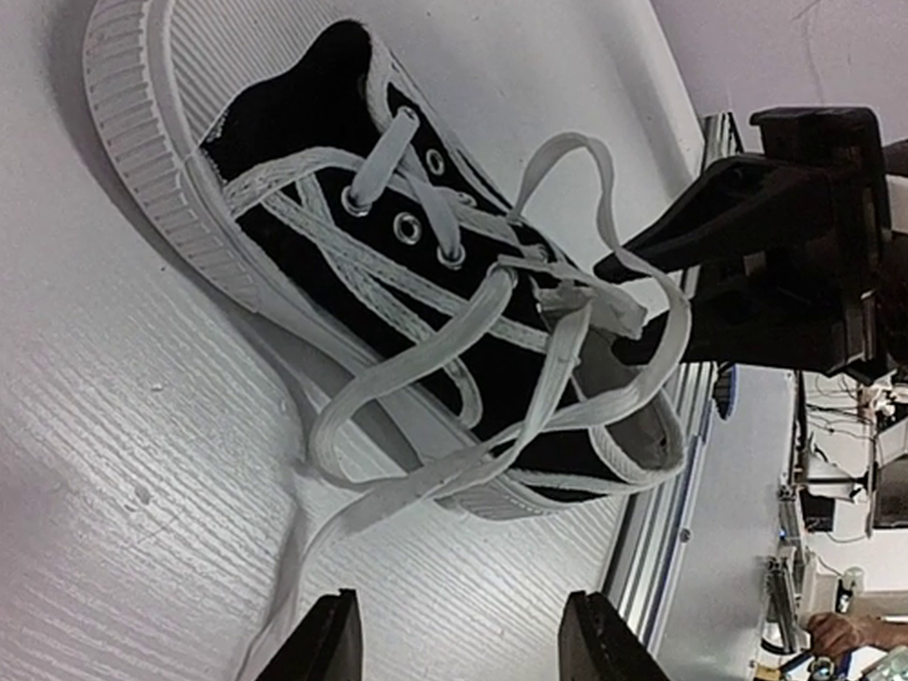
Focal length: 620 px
In this image, is the shoe at 264,128 less than 3 inches from the tips of the fingers? Write 1 for yes and 0 for no.
0

